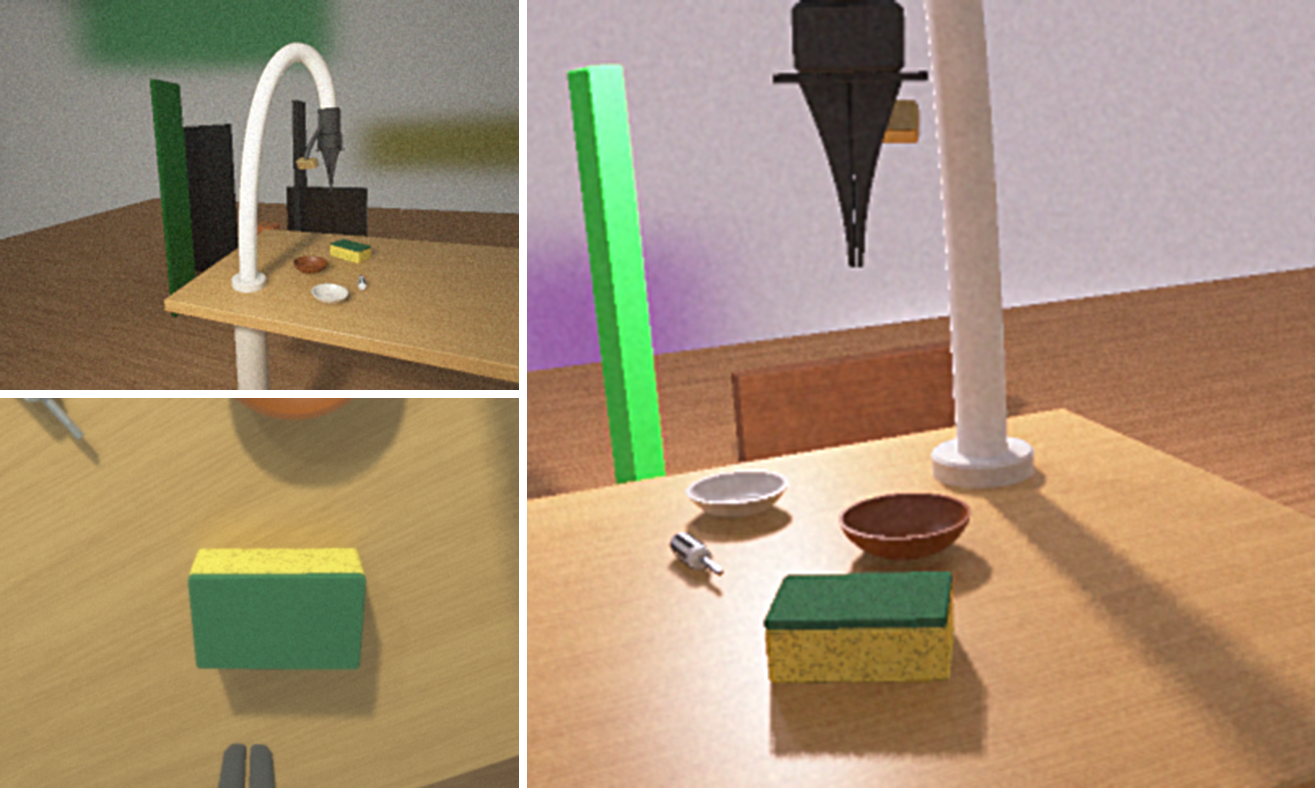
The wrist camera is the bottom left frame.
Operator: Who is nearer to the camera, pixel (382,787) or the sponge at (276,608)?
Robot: The sponge at (276,608).
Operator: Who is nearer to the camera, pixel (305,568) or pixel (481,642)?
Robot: Pixel (305,568).
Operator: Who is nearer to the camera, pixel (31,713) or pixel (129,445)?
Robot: Pixel (129,445).
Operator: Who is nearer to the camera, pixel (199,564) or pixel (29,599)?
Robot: Pixel (199,564).
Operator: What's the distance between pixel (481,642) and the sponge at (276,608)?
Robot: Roughly 16.0 centimetres.
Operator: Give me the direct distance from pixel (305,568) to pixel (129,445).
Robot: Roughly 13.1 centimetres.
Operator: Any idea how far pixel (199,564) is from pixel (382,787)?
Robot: Roughly 26.4 centimetres.
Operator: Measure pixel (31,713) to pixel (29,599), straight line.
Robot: Roughly 10.8 centimetres.
